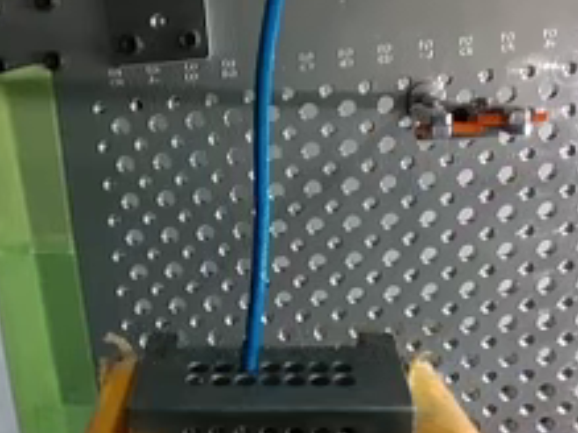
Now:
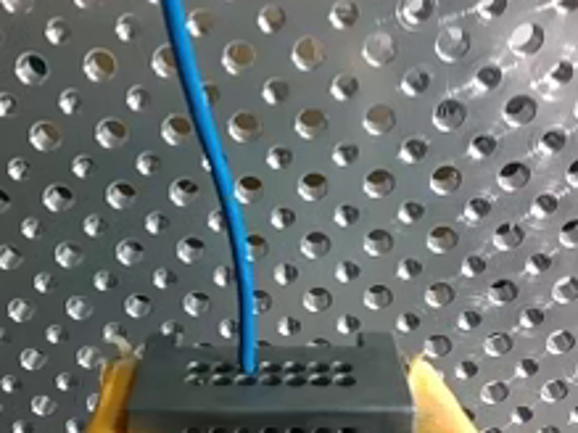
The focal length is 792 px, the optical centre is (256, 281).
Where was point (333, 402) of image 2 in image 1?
moved
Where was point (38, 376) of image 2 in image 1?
out of view
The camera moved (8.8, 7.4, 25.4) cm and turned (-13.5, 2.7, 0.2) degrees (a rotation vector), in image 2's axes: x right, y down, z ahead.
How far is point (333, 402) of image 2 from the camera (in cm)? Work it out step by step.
Same point in image 1: it moved, so can't triangulate
Estimated depth ≈ 11.4 cm
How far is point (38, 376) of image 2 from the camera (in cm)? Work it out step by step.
Same point in image 1: out of view, so can't triangulate
Estimated depth ≈ 28.4 cm
